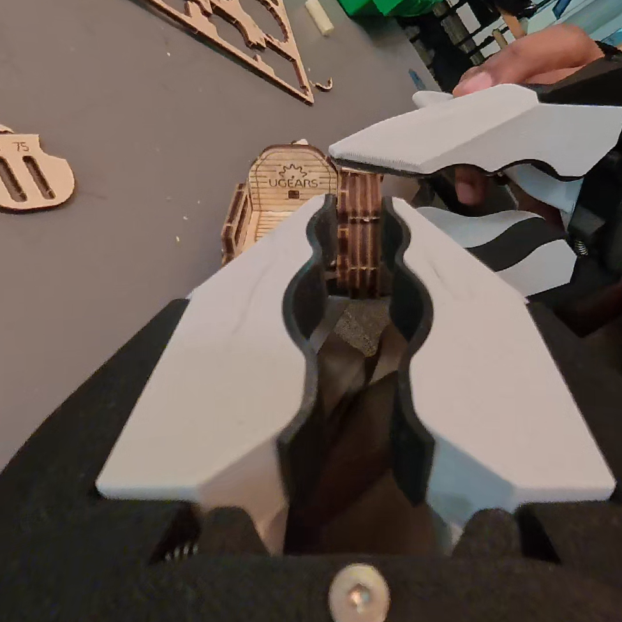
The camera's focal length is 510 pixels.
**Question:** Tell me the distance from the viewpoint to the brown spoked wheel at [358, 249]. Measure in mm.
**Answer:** 138 millimeters

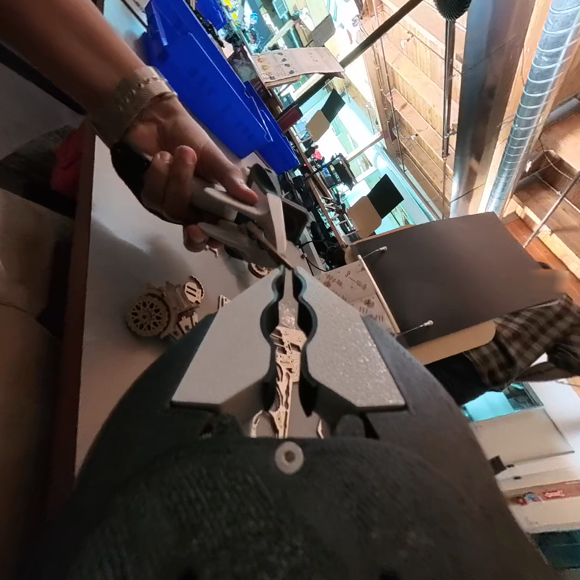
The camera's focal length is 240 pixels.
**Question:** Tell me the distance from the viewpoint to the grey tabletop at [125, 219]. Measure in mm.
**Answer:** 251 millimeters

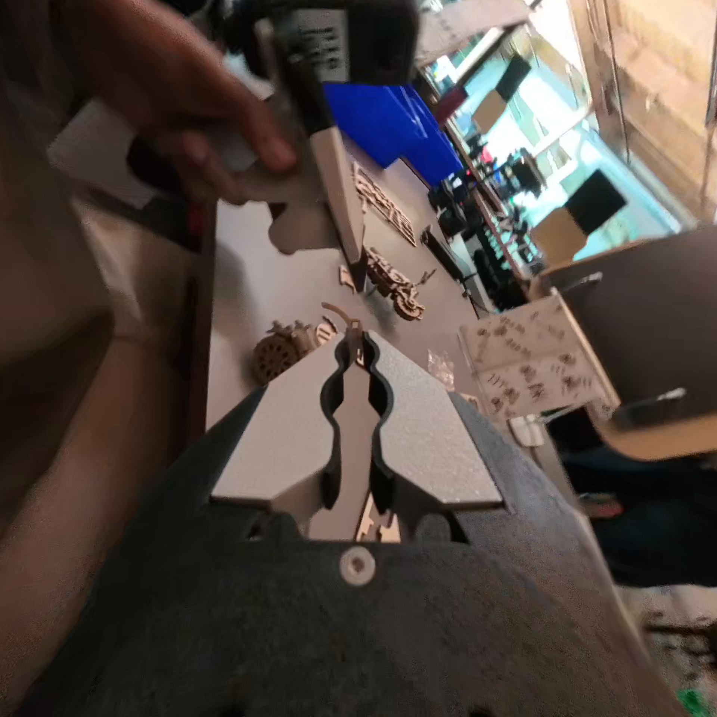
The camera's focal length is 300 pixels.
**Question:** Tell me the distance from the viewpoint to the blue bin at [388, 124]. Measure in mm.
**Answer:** 576 millimeters

